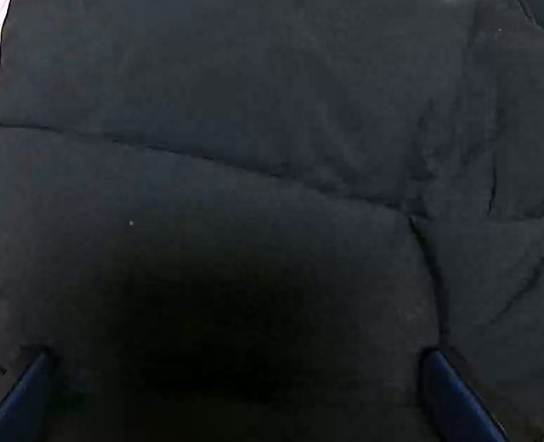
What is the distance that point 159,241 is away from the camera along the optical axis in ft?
0.35

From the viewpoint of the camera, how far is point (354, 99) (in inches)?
5.08

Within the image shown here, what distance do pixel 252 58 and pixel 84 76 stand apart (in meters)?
0.05

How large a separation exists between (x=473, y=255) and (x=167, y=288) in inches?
3.33

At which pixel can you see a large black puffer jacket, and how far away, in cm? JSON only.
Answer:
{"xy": [248, 105], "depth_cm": 12.4}

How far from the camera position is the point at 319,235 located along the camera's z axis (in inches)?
4.40

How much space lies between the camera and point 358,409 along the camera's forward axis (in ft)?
0.33

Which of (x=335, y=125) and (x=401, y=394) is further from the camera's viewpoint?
(x=335, y=125)

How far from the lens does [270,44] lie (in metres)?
0.13

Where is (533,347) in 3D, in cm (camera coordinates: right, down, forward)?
(7.8, 3.7, 10.9)

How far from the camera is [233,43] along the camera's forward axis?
128 mm

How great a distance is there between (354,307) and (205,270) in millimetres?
38

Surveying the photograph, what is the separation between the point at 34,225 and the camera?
0.10 meters

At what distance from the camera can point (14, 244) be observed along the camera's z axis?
103mm

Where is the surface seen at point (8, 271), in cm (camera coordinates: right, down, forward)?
(-7.0, 1.3, 10.1)

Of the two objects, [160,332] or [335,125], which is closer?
[160,332]

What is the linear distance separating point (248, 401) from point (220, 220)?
0.148ft
